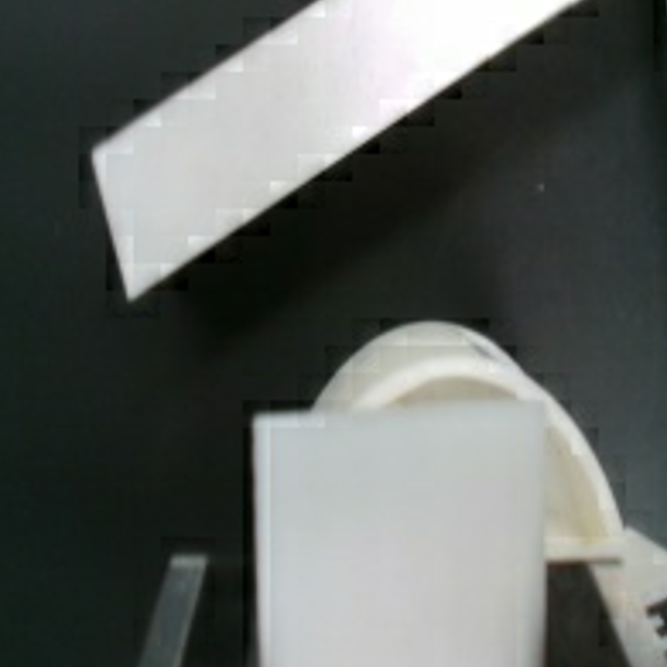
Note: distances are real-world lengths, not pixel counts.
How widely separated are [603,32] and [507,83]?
2.9 cm

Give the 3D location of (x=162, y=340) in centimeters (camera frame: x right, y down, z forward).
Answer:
(-4.9, 0.1, 15.9)

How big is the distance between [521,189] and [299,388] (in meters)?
0.074

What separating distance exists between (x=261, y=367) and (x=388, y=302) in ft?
0.128

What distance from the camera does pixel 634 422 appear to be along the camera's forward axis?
0.541 ft

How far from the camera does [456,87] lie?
0.153m

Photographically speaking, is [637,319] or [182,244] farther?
[637,319]

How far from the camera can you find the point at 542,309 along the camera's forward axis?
161mm

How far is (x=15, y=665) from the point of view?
0.169 meters

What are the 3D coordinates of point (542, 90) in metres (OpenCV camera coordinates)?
(0.061, -0.040, 0.154)

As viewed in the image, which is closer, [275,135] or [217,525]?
[275,135]

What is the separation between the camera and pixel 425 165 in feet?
0.510

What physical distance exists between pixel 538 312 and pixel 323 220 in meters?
0.067

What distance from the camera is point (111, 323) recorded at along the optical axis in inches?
6.24

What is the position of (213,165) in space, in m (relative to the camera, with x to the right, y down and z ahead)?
(-0.027, -0.022, 0.124)

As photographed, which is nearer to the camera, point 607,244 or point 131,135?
point 131,135

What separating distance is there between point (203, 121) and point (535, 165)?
9.5 cm

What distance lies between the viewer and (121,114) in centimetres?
15.3

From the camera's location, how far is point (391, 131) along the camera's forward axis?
154mm

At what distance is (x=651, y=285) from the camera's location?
0.526ft

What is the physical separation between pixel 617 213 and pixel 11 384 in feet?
0.587
